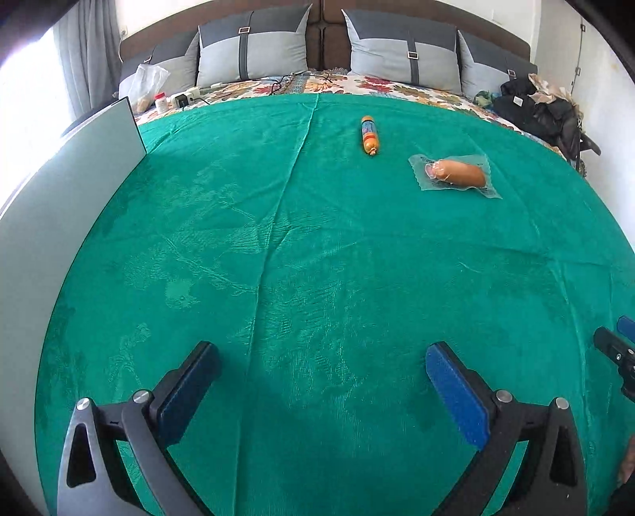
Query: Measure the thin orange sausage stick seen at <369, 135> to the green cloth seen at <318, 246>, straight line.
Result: 0.151 m
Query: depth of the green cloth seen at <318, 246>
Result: 0.149 m
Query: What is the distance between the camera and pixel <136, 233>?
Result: 0.162 m
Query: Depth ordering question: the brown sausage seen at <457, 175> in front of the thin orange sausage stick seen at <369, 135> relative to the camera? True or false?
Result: true
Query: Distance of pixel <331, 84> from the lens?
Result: 0.697 m
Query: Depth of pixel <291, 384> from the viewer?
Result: 0.103 m
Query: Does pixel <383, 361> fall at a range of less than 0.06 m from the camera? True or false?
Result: false
